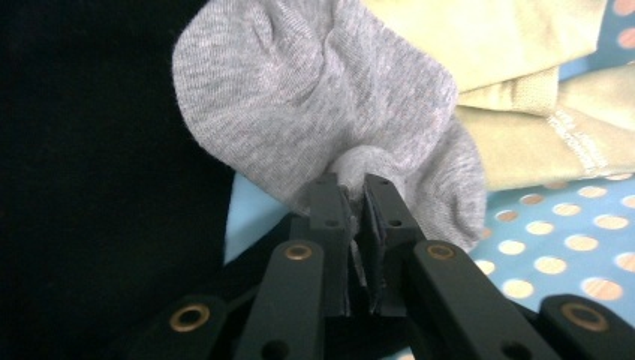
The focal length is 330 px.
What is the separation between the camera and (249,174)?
108 mm

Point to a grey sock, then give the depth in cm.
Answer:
[315,98], 11.4 cm

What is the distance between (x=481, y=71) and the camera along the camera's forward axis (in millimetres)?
135

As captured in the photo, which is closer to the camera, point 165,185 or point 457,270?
point 457,270

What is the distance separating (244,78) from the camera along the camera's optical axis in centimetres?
10.5

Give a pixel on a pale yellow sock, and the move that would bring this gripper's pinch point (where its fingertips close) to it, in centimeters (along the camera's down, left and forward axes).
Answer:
(526, 98), offset (-4.2, -8.0, 2.5)

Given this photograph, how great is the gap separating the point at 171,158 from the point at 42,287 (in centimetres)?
5.6

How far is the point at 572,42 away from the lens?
0.132m

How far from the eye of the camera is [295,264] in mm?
67

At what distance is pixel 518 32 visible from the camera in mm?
133

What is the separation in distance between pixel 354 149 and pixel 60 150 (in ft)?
0.298

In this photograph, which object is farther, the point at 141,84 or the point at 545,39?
the point at 545,39

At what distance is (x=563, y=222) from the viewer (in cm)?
12.5

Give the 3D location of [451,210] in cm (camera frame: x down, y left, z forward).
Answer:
(1.2, -5.2, 12.5)

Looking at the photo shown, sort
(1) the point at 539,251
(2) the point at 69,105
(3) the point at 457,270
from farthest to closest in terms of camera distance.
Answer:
(1) the point at 539,251
(2) the point at 69,105
(3) the point at 457,270

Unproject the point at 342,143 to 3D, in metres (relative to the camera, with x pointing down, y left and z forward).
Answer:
(-0.012, -0.008, 0.105)

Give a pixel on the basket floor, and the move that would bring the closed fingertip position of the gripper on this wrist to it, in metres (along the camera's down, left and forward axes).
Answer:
(556,248), offset (0.017, -0.076, 0.002)

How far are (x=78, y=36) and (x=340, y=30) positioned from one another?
0.080 metres

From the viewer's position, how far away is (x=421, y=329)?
0.070 metres

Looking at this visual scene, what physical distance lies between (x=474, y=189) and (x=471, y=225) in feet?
0.046
